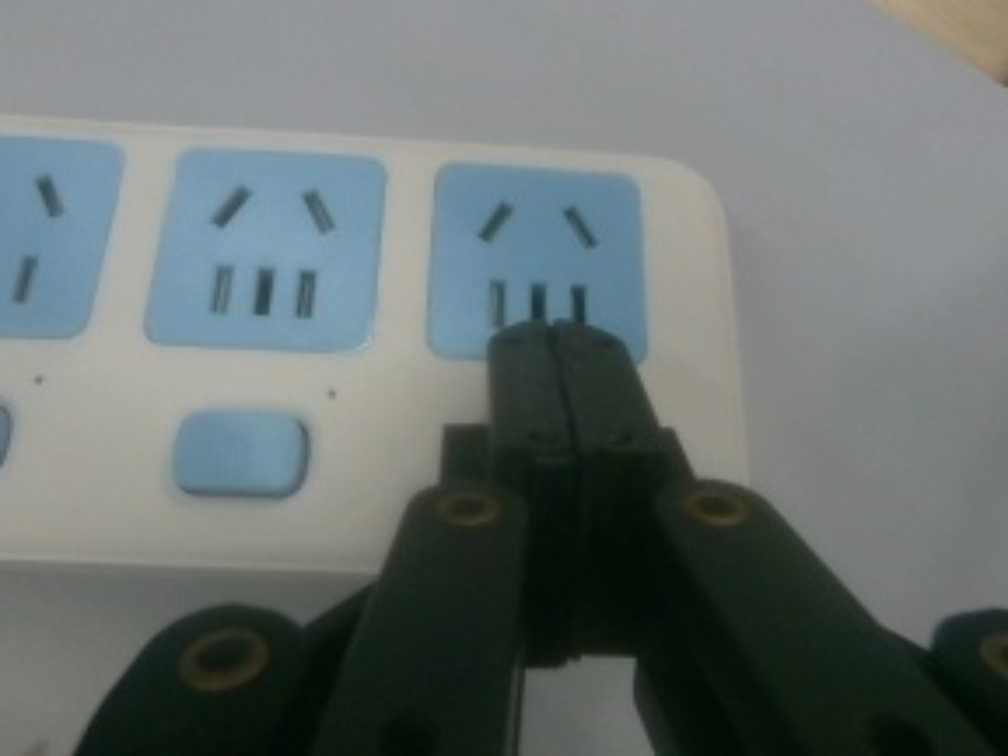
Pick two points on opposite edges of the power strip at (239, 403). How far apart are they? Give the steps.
Physical size ≈ 6.9 cm
Endpoints: (234, 569), (248, 135)
Size in the image = √((248 - 234)² + (569 - 135)²) = 434 px
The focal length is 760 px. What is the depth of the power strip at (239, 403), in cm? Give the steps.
Depth = focal length · physical size / size in the image = 760 · 6.9 / 434 = 12.1 cm
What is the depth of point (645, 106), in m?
0.171
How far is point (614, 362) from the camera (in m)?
0.090
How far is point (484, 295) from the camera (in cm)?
11.9
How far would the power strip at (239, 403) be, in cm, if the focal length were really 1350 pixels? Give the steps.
Depth = focal length · physical size / size in the image = 1350 · 6.9 / 434 = 21.5 cm
